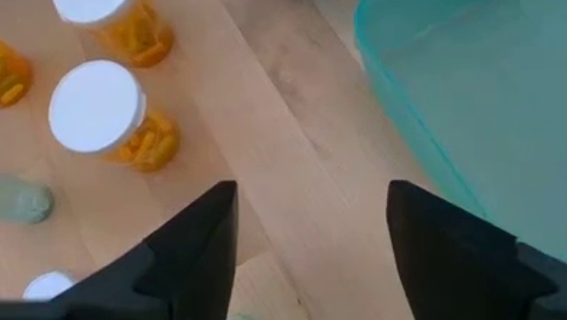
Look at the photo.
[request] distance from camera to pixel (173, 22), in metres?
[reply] Its depth is about 0.279 m.
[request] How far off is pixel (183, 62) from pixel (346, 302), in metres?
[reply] About 0.162 m.
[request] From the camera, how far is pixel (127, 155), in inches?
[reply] 9.2 in from the camera.
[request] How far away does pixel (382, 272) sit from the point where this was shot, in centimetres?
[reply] 23.3 cm.
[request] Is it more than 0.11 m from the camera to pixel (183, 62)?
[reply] Yes
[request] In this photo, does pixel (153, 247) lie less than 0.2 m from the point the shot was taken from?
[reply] Yes
